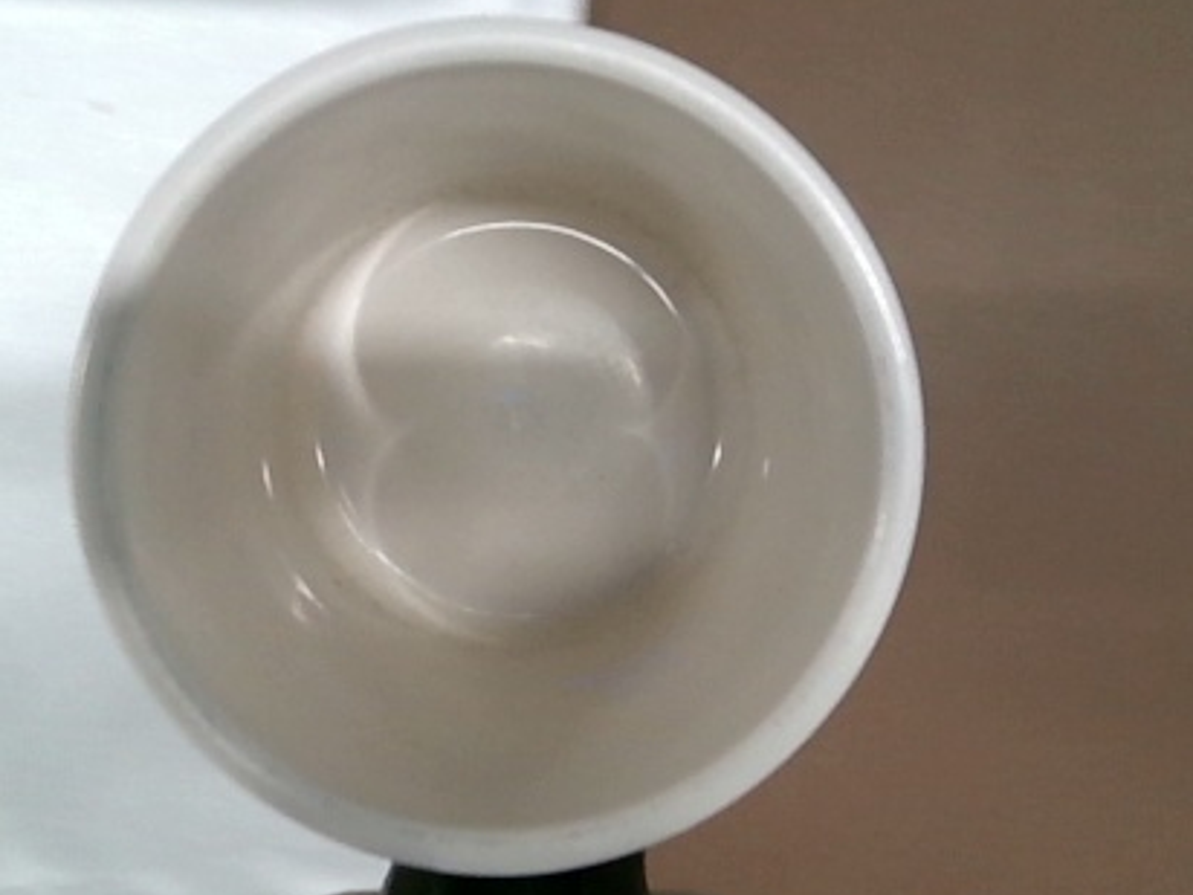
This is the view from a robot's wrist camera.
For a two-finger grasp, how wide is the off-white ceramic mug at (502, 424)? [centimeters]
approx. 9.8 centimeters
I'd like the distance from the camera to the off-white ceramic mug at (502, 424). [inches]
approx. 8.1 inches
